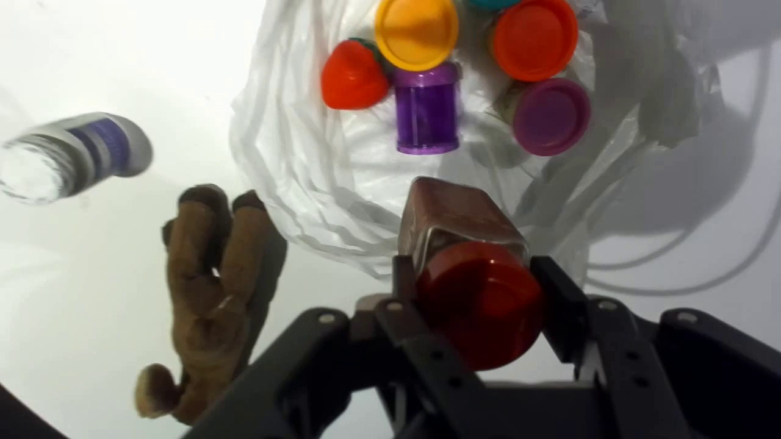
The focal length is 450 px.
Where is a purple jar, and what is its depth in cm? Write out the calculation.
Position in the image: (427, 89)
Edges: (425, 70), (430, 154)
Size in the image = √((430 - 425)² + (154 - 70)²) = 84 px
Actual size ≈ 5.5 cm
Distance from the camera = focal length · actual size / size in the image = 450 · 5.5 / 84 = 29.5 cm
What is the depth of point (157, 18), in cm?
30.9
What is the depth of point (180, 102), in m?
0.33
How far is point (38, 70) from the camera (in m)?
0.32
